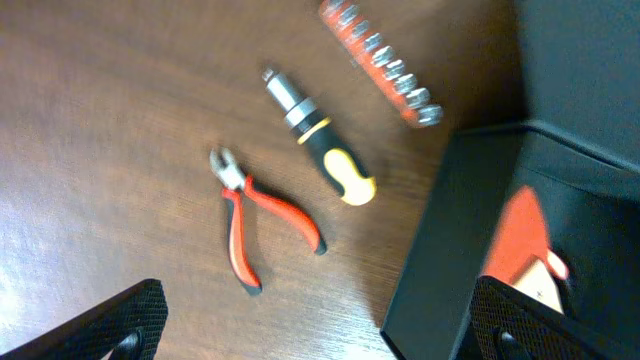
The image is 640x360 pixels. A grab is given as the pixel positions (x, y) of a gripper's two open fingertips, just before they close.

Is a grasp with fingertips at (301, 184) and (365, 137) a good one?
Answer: Yes

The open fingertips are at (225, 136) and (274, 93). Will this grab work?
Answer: No

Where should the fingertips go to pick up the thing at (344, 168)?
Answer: [[292, 161], [338, 120]]

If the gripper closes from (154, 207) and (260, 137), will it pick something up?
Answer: No

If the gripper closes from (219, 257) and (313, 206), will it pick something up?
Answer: Yes

